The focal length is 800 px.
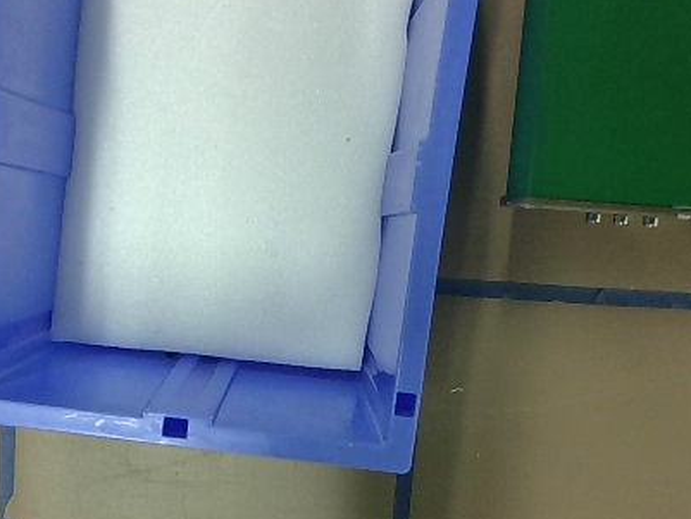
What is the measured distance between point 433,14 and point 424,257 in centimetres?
11.3

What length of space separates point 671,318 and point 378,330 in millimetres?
184

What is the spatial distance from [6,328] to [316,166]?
0.177m

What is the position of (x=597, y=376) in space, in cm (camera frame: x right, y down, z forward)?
(14.8, 6.9, 47.8)

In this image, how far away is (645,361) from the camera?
1.570 feet

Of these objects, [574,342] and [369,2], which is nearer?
[369,2]

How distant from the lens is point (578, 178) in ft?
1.309

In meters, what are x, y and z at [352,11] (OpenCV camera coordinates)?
(0.003, -0.129, 0.425)

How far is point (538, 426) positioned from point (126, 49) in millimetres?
317

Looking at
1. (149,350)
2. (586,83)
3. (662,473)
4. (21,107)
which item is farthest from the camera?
(662,473)

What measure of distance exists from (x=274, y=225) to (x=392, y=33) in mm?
117

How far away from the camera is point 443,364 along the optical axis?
1.553 feet

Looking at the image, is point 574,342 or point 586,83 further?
point 574,342

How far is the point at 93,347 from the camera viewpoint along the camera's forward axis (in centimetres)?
43.5

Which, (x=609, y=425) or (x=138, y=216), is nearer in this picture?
(x=138, y=216)

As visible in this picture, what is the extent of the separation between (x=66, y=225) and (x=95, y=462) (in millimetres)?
148

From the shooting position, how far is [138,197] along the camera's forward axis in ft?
1.391

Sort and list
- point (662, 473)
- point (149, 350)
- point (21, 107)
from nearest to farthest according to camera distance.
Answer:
point (21, 107) → point (149, 350) → point (662, 473)

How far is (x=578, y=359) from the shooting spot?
477 mm

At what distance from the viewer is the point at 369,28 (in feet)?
1.399

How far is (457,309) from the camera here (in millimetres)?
472

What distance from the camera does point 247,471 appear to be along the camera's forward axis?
1.547ft

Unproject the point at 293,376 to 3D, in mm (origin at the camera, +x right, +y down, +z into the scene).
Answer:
(-28, 64, 434)
